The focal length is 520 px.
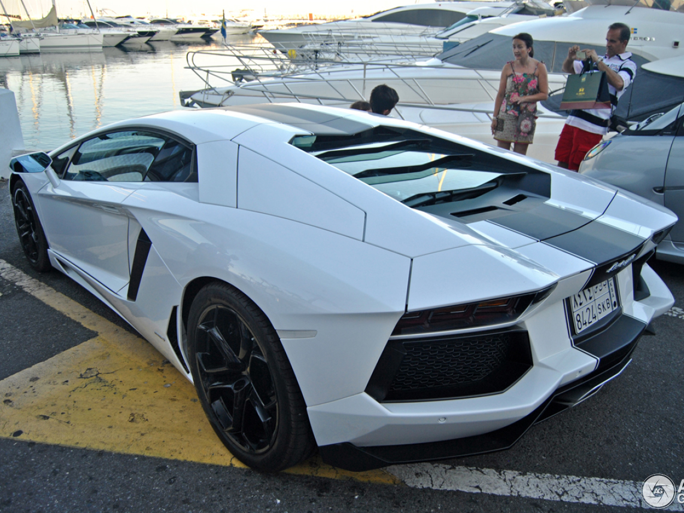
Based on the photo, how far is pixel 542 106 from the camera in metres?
7.58

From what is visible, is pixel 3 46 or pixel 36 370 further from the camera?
pixel 3 46

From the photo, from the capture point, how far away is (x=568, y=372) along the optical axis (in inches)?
65.0

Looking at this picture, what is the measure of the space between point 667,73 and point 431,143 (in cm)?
545

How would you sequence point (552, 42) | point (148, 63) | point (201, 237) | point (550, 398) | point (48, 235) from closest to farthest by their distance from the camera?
1. point (550, 398)
2. point (201, 237)
3. point (48, 235)
4. point (552, 42)
5. point (148, 63)

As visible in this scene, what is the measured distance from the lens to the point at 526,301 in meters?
1.51

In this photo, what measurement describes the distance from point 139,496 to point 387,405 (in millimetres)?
1005

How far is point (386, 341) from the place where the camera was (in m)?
1.51

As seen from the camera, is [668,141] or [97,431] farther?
[668,141]

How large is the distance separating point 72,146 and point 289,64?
8.93 metres

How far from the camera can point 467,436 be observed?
1628 mm

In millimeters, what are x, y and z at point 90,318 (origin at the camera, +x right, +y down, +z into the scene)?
(-1549, 384, 3225)

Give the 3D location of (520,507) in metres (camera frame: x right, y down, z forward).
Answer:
(0.62, 0.88, 1.81)

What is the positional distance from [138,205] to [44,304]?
1.59 meters

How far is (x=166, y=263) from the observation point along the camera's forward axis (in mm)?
2120

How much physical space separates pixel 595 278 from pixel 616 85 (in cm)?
393

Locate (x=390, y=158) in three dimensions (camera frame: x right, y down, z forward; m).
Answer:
(0.22, -0.44, 2.34)

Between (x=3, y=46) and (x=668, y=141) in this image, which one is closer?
(x=668, y=141)

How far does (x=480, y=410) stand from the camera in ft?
5.09

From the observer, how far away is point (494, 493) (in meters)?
1.88

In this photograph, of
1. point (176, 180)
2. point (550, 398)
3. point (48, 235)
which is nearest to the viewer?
point (550, 398)

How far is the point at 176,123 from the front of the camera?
2.47 m

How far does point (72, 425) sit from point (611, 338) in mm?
2218
